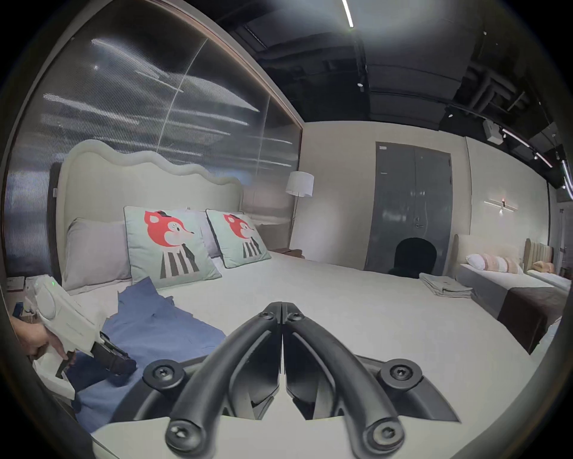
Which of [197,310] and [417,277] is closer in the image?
[197,310]

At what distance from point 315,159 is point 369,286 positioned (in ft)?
8.522

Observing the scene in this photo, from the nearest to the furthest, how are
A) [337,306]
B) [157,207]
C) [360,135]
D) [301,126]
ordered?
[337,306], [157,207], [360,135], [301,126]

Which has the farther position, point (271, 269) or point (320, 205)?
point (320, 205)

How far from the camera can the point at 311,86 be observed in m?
2.775

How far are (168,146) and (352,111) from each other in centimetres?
312.9

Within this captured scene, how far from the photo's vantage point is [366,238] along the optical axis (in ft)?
8.393

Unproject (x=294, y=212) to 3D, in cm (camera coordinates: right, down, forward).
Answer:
(14.8, -32.8, 305.7)

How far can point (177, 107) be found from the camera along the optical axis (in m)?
0.875

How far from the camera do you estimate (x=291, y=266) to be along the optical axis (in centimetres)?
110.6

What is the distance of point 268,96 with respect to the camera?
188.1 centimetres

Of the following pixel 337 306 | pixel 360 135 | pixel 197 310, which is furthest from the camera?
pixel 360 135

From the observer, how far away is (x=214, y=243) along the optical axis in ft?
3.352

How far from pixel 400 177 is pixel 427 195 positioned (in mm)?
554

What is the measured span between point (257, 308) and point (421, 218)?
282.5 cm

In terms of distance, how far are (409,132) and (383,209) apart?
1.529 m

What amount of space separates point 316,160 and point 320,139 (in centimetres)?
44.5

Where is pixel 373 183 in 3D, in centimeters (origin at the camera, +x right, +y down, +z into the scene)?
(142.7, -76.5, 247.8)

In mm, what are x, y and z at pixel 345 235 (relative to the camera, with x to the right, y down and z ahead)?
(973, 81, 2697)

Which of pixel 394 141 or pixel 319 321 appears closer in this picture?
pixel 319 321

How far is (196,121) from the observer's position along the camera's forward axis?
1070 mm

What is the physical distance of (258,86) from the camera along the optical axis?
1.641m

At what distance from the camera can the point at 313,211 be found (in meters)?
2.917
